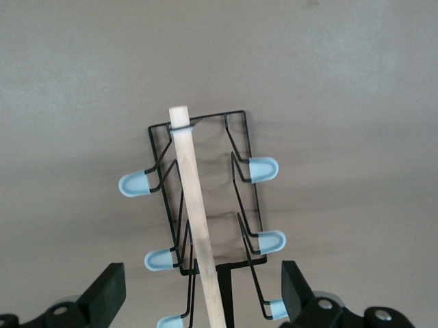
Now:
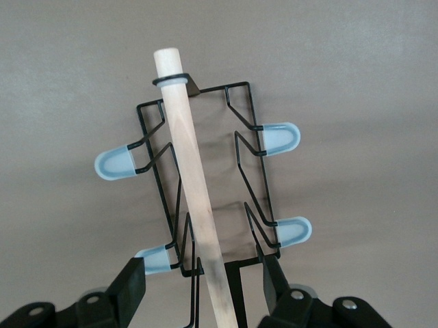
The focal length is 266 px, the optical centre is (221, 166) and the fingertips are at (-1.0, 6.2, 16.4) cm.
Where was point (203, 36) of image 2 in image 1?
[207, 70]
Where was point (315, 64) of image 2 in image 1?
[302, 97]
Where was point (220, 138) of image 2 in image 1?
[219, 156]
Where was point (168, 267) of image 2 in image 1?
[170, 266]
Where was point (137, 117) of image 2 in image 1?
[148, 136]
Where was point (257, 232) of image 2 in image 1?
[245, 240]
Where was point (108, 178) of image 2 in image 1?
[128, 195]
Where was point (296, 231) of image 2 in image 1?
[273, 242]
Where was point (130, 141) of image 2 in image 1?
[144, 163]
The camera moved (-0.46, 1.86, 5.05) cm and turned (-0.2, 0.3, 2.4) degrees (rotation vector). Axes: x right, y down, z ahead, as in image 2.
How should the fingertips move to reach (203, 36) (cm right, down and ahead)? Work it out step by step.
Same point in image 1: (207, 70)
Lens distortion: small
With the camera's turn undone = (207, 70) rotated by (0.2, -0.3, -2.4) degrees = (202, 70)
Disparity in y = 70 - 36 = 34 px
Pixels from centre = 70 - 166 = -96 px
Depth = (focal length * move down - pixels from centre * move ahead) / disparity = (266 * 1.86 - (-96) * 5.05) / 34 = (494.76 - (-484.8)) / 34 = 979.56 / 34 = 28.8 cm
Right of the camera ≈ -1.9 cm
Down from the camera ≈ -14.3 cm
Offset = (right, down, depth) - fingertips = (-1.9, -14.3, 28.8) - (-1.0, 6.2, 16.4) = (-0.9, -20.5, 12.4) cm
Would the fingertips close on that exact spot? no
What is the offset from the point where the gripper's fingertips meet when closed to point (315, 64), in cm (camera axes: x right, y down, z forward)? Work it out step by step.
Same point in image 1: (302, 97)
Lens distortion: small
With the camera's turn undone = (302, 97) rotated by (0.2, -0.3, -2.4) degrees = (298, 93)
Disparity in y = 93 - 64 = 29 px
Pixels from centre = 93 - 166 = -73 px
Depth = (focal length * move down - pixels from centre * move ahead) / disparity = (266 * 1.86 - (-73) * 5.05) / 29 = (494.76 - (-368.65)) / 29 = 863.41 / 29 = 29.8 cm
Right of the camera ≈ 10.6 cm
Down from the camera ≈ -11.6 cm
Offset = (right, down, depth) - fingertips = (10.6, -11.6, 29.8) - (-1.0, 6.2, 16.4) = (11.6, -17.8, 13.4) cm
Would the fingertips close on that exact spot? no
